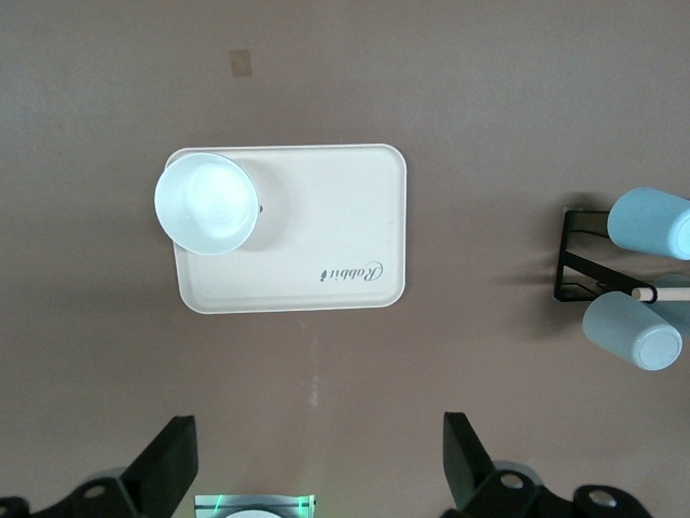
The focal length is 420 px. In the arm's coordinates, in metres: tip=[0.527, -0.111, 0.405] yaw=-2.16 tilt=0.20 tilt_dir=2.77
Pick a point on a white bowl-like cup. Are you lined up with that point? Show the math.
White bowl-like cup: pixel (207, 199)
Where the gripper would land: (326, 224)
Gap right in the picture ≈ -0.149 m
Gap up in the picture ≈ 0.040 m
Picture right, in the arm's axes = (cos(yaw), sin(yaw)) = (cos(-2.16), sin(-2.16)) = (-0.556, -0.831)
Picture up, in the arm's axes = (-sin(yaw), cos(yaw)) = (0.831, -0.556)
Move = gap right · picture right + gap up · picture up = -0.149 · (-0.556, -0.831) + 0.040 · (0.831, -0.556) = (0.116, 0.102) m
Goal = tip + move = (0.527, -0.111) + (0.116, 0.102) = (0.643, -0.009) m
Length of the move = √(0.116² + 0.102²) = 0.154 m
Lined up (within 0.02 m)? 0.154 ≥ 0.02, so no
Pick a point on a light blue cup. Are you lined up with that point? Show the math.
Light blue cup: pixel (650, 218)
Where the gripper would land: (326, 224)
Gap right in the picture ≈ 0.347 m
Gap up in the picture ≈ 0.022 m
Picture right, in the arm's axes = (cos(yaw), sin(yaw)) = (cos(-2.16), sin(-2.16)) = (-0.556, -0.831)
Picture up, in the arm's axes = (-sin(yaw), cos(yaw)) = (0.831, -0.556)
Move = gap right · picture right + gap up · picture up = 0.347 · (-0.556, -0.831) + 0.022 · (0.831, -0.556) = (-0.175, -0.301) m
Goal = tip + move = (0.527, -0.111) + (-0.175, -0.301) = (0.352, -0.412) m
Length of the move = √((-0.175)² + (-0.301)²) = 0.348 m
Lined up (within 0.02 m)? 0.348 ≥ 0.02, so no
